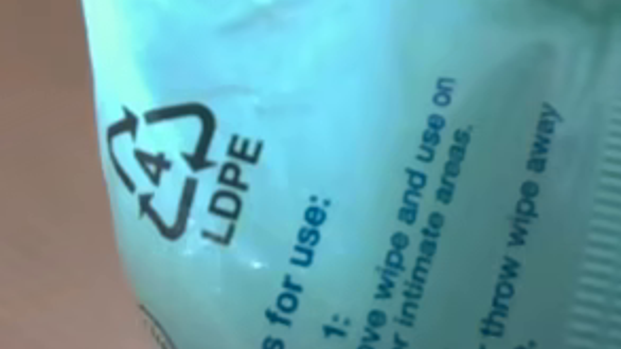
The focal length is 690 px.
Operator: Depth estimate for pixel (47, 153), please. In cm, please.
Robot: It's about 20.2 centimetres away.
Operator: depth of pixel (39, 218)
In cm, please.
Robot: Around 20.5 centimetres.
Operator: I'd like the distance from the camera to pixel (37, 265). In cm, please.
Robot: That's 20.6 centimetres.
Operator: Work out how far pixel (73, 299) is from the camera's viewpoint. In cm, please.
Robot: It's roughly 20.4 centimetres from the lens.
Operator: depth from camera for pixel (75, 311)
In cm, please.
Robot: Maybe 20.4 centimetres.
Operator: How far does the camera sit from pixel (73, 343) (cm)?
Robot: 20.5 centimetres from the camera.
